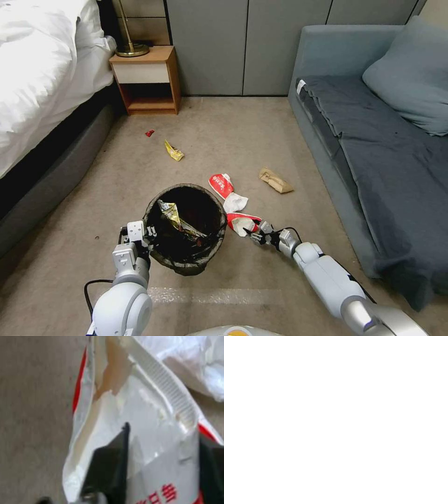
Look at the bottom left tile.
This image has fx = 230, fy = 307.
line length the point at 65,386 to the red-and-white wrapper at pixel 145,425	11.4 centimeters
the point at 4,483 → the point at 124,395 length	9.3 centimeters
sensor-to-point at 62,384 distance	21.4 centimeters
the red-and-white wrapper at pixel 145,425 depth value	11.7 centimeters
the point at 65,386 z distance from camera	21.3 centimeters
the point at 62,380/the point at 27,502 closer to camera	the point at 27,502
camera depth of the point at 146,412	11.9 centimeters
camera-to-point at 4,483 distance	15.9 centimeters
